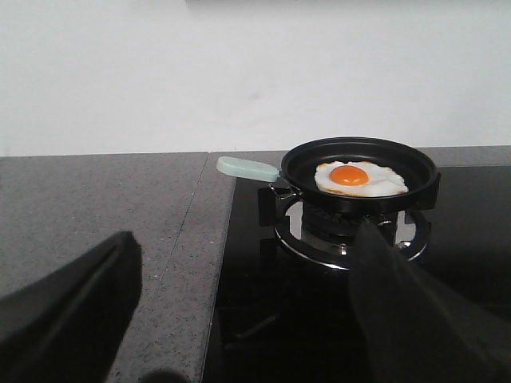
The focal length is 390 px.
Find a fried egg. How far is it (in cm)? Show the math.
Pixel: (364, 179)
Opposite edges: (314, 179), (402, 179)
Size in pixels = 402 - 314 = 88 px
Physical size ≈ 9.7 cm
Depth = focal length · physical size / size in pixels = 390 · 9.7 / 88 = 43.0 cm
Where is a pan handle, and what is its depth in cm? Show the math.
Pixel: (240, 167)
Opposite edges: (216, 163), (278, 174)
Size in pixels = √((278 - 216)² + (174 - 163)²) = 63 px
Physical size ≈ 6.4 cm
Depth = focal length · physical size / size in pixels = 390 · 6.4 / 63 = 39.6 cm
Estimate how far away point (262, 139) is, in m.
0.731
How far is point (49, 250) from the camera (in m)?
0.466
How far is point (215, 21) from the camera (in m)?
0.637
